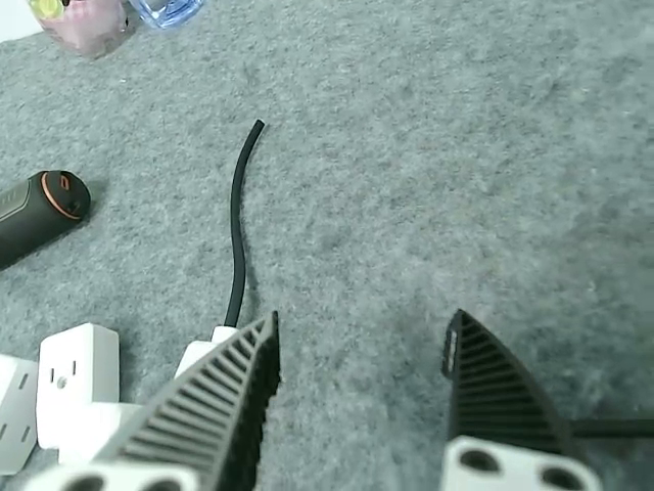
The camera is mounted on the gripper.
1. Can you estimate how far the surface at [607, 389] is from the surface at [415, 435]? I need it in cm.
Approximately 6.4 centimeters.
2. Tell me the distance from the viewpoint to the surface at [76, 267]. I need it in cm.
Approximately 26.7 centimeters.
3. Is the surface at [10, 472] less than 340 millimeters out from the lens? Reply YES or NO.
YES.
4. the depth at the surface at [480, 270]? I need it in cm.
Approximately 18.2 centimeters.
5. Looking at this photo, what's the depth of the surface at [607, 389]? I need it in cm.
Approximately 14.8 centimeters.
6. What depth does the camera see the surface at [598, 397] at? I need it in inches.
Approximately 5.8 inches.
